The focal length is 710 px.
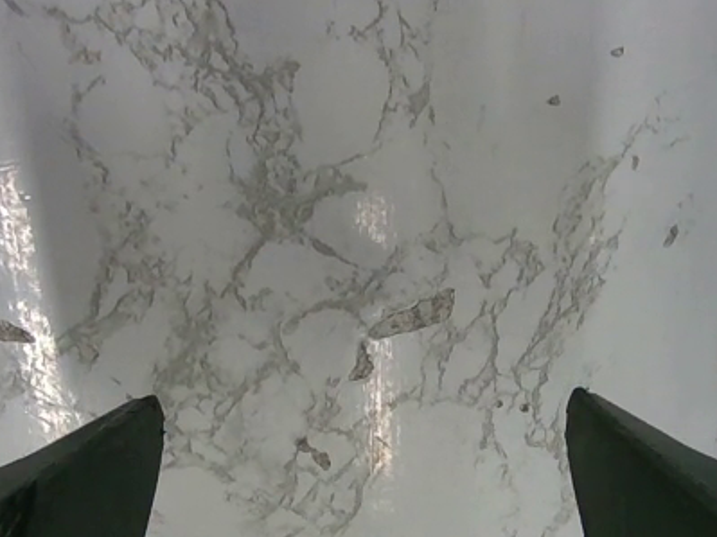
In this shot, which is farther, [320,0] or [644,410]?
[644,410]

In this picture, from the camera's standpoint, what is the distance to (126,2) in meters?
0.167

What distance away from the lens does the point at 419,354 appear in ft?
0.674

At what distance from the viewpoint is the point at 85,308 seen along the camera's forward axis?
0.586 ft

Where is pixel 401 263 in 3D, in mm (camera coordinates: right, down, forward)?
(12, -1, 198)

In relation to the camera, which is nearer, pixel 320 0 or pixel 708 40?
pixel 320 0

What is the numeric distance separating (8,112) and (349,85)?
0.081 metres

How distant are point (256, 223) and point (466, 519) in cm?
11.8

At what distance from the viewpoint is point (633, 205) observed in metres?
0.213

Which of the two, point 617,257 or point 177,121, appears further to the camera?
point 617,257

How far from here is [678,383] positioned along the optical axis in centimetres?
23.3

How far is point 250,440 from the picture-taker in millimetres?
198

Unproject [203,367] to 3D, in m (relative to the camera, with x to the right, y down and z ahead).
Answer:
(-0.042, 0.027, 0.190)

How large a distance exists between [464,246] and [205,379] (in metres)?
0.081

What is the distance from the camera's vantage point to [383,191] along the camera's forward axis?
0.630 feet

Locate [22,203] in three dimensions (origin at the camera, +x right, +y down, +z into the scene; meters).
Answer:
(-0.080, -0.015, 0.170)

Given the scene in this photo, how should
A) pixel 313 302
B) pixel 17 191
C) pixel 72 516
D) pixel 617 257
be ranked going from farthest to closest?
1. pixel 617 257
2. pixel 313 302
3. pixel 17 191
4. pixel 72 516

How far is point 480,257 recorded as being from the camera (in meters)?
0.204

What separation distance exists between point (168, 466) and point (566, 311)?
126 mm

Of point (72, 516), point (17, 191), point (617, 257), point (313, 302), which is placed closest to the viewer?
point (72, 516)

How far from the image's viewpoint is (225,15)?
17.3cm

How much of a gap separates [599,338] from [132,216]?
0.143 m

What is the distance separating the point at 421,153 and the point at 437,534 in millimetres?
121
